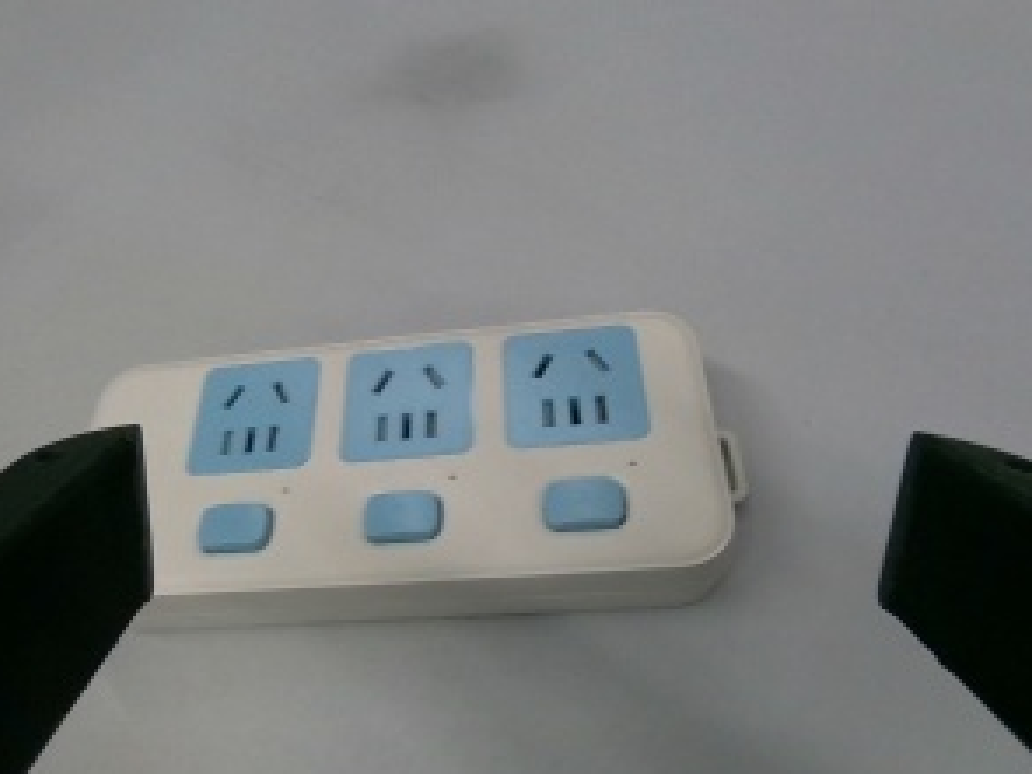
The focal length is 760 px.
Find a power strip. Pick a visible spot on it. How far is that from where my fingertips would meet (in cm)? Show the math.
Where the fingertips would meet: pixel (496, 436), depth ≈ 11.2 cm
Power strip: pixel (460, 471), depth ≈ 18.3 cm
Ahead = object depth - fingertip depth = 18.3 - 11.2 = 7.1 cm
Right of the fingertips ≈ -0.3 cm
Down from the fingertips ≈ 1.2 cm
Total distance = √(ahead² + right² + down²) = √(7.1² + (-0.3)² + 1.2²) = 7.2 cm
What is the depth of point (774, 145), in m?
0.258
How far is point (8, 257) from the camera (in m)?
0.311
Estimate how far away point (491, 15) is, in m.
0.334
